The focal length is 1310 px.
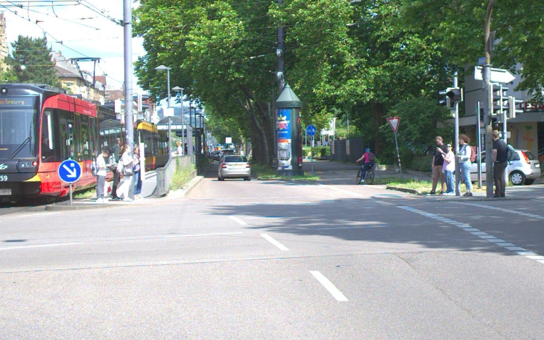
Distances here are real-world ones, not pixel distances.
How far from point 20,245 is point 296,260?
5504mm

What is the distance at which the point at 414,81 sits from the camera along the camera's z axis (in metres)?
78.9

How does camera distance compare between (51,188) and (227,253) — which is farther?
(51,188)

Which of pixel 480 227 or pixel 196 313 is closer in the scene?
pixel 196 313

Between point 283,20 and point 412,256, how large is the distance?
194 feet

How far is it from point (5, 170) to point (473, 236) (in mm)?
17655

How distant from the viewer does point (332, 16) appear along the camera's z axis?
73410mm

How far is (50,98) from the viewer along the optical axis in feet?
122

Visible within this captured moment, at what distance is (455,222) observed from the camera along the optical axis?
25.2 metres

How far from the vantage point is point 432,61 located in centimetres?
7614

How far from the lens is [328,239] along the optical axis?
21.4 meters

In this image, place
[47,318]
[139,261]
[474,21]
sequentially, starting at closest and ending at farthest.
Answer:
[47,318] → [139,261] → [474,21]

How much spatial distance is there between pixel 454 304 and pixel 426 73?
209ft

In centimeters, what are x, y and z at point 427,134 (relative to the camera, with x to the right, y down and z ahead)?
(810, -182, 6830)

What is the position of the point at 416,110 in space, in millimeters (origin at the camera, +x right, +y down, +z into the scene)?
(7651, -3135, 69556)

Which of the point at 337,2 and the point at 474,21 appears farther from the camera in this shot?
the point at 337,2

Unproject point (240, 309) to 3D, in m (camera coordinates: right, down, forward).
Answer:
(-0.31, 1.38, 13.03)

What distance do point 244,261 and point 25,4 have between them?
2289 cm

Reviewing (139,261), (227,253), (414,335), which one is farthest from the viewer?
(227,253)

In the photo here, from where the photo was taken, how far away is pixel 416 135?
69091 mm

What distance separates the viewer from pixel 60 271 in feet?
55.2

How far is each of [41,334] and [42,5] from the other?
29.7 metres

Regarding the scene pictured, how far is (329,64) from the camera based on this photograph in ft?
256
